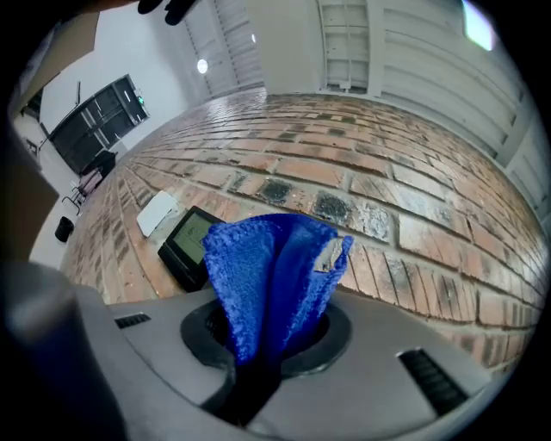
I'd like the distance from the camera to the point at (346, 186). Round it. Answer: It's about 17 centimeters away.
What's the length of the vector from the point at (311, 202) to the point at (207, 122)? Round it. Answer: Around 77 centimeters, point to point.
Of the point at (207, 122) and the point at (231, 158), which has the smaller depth? Answer: The point at (231, 158) sits closer.
Between the point at (311, 202) and the point at (188, 136), what's closest to the camera? Answer: Closer: the point at (311, 202)
